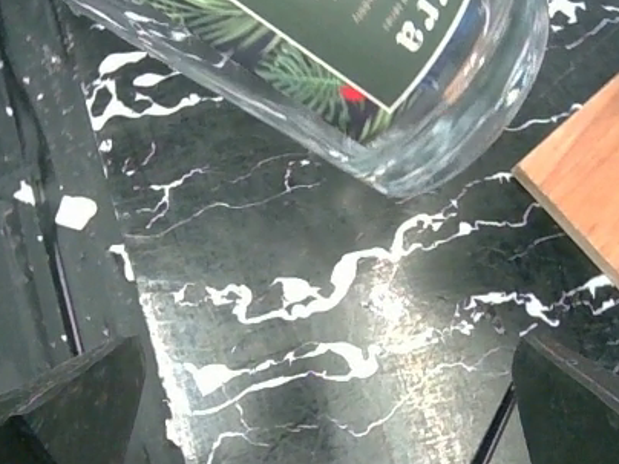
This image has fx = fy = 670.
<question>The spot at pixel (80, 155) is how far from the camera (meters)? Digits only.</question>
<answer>0.364</answer>
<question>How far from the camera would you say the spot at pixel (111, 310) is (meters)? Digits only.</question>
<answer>0.348</answer>
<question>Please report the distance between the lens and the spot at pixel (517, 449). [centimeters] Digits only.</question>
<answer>33.7</answer>
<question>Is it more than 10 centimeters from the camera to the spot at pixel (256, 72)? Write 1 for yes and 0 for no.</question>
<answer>1</answer>
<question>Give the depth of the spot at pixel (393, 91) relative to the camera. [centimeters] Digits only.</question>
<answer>19.9</answer>
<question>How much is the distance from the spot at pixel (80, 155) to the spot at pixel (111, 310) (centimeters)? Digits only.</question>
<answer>8.6</answer>
